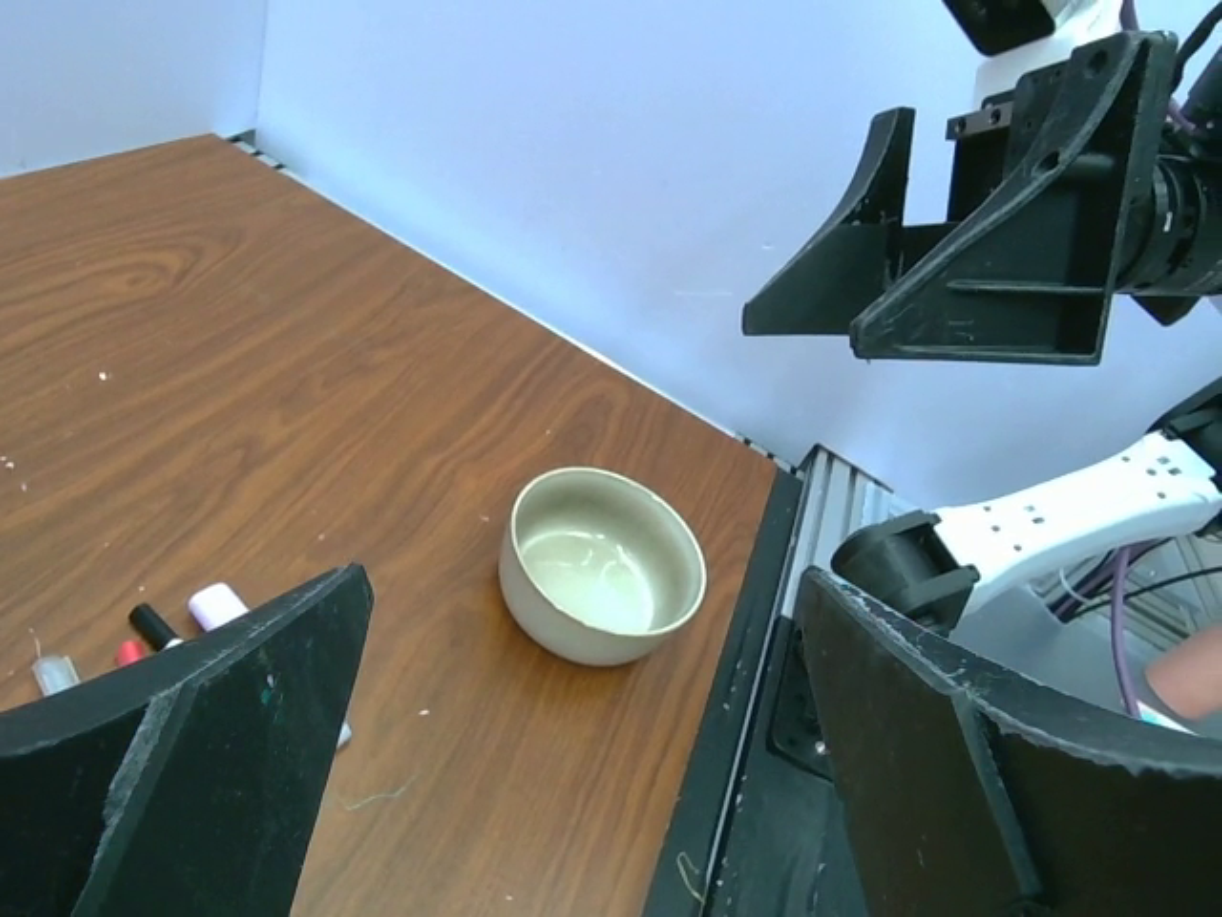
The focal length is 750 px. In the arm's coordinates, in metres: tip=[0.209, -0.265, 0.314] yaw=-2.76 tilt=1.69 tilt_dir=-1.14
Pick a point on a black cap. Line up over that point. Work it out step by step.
Black cap: pixel (149, 625)
Going straight down, the gripper lands: below the picture
Error right in the picture ~ -0.152 m
Error up in the picture ~ 0.153 m
Picture right, in the arm's axes = (cos(yaw), sin(yaw)) = (cos(-2.76), sin(-2.76)) = (-0.928, -0.372)
Picture up, in the arm's axes = (-sin(yaw), cos(yaw)) = (0.372, -0.928)
Move = error right * picture right + error up * picture up = -0.152 * (-0.928, -0.372) + 0.153 * (0.372, -0.928) = (0.198, -0.085) m
Target = tip + move = (0.209, -0.265) + (0.198, -0.085) = (0.407, -0.350) m
Length of the move = sqrt(0.198**2 + (-0.085)**2) = 0.215 m
Already lined up (within 0.02 m)? 0.215 >= 0.02, so no
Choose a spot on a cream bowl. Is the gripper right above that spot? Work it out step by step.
Cream bowl: pixel (604, 574)
Going straight down, the gripper lands: below the picture
Error right in the picture ~ 0.113 m
Error up in the picture ~ 0.279 m
Picture right, in the arm's axes = (cos(yaw), sin(yaw)) = (cos(-2.76), sin(-2.76)) = (-0.928, -0.372)
Picture up, in the arm's axes = (-sin(yaw), cos(yaw)) = (0.372, -0.928)
Move = error right * picture right + error up * picture up = 0.113 * (-0.928, -0.372) + 0.279 * (0.372, -0.928) = (-0.001, -0.301) m
Target = tip + move = (0.209, -0.265) + (-0.001, -0.301) = (0.208, -0.566) m
Length of the move = sqrt((-0.001)**2 + (-0.301)**2) = 0.301 m
Lined up (within 0.02 m)? 0.301 >= 0.02, so no
